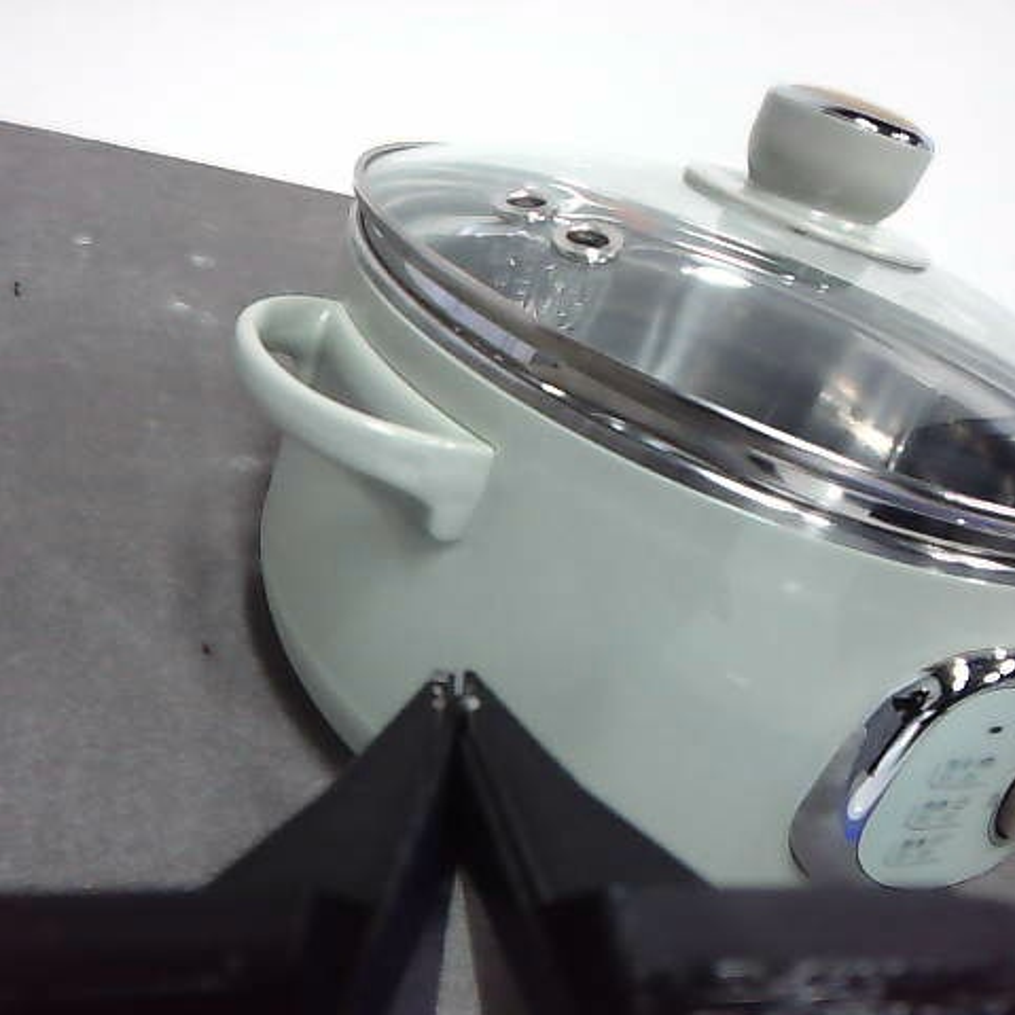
What width must the gripper clear to close on the knob at column 831, row 153?
Answer: 29 mm
What size is the knob at column 831, row 153 along its longest edge?
Answer: 43 mm
What's the depth of the knob at column 831, row 153 in this frame?
Answer: 239 mm
